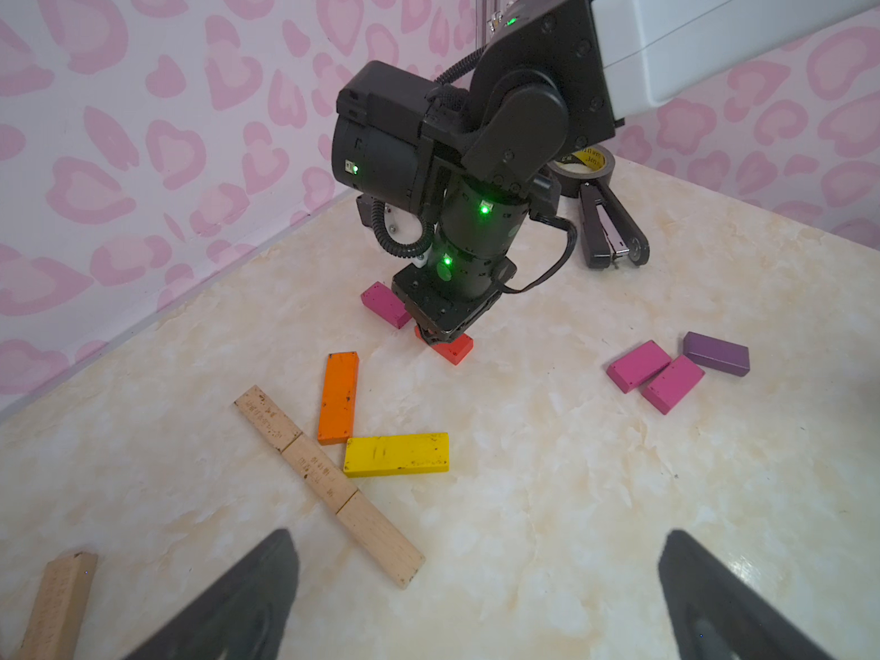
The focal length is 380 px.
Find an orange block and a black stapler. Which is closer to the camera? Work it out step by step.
Orange block: at (337, 397), depth ≈ 36.3 cm
Black stapler: at (610, 226), depth ≈ 49.0 cm
Depths: 36.3 < 49.0
Closer to the camera: orange block
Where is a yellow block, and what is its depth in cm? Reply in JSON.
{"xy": [398, 454], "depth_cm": 33.1}
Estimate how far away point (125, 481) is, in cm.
33.3
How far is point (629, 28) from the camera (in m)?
0.14
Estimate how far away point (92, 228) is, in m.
0.39
